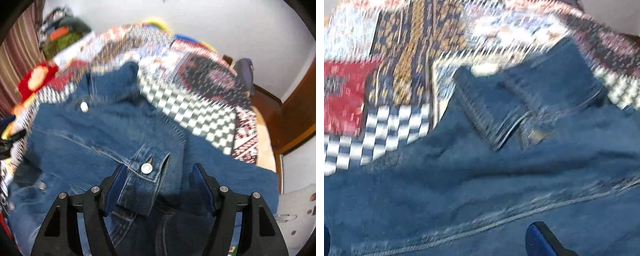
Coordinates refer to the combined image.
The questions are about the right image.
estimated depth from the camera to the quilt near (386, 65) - 343 mm
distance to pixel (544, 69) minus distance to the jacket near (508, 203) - 70 mm
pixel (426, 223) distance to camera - 212 mm
